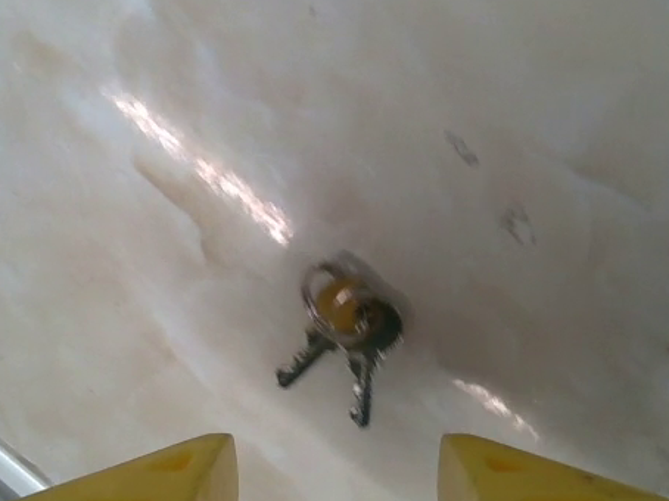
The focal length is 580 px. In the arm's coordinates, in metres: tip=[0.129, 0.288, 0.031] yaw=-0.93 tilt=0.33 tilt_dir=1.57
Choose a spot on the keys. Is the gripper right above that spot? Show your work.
Keys: at (341, 323)
Going straight down, the gripper lands at: (369, 390)
Offset right in the image ≈ -0.004 m
Offset up in the image ≈ 0.016 m
Image right, in the arm's axes = (cos(yaw), sin(yaw)) = (cos(-0.93), sin(-0.93)) = (0.598, -0.802)
Image up, in the arm's axes = (-sin(yaw), cos(yaw)) = (0.802, 0.598)
Move = offset right * image right + offset up * image up = -0.004 * (0.598, -0.802) + 0.016 * (0.802, 0.598) = (0.010, 0.013) m
Target = tip + move = (0.129, 0.288) + (0.010, 0.013) = (0.139, 0.301) m
Length of the move = sqrt(0.010^2 + 0.013^2) = 0.016 m
Lined up (within 0.02 m)? 0.016 < 0.02, so yes
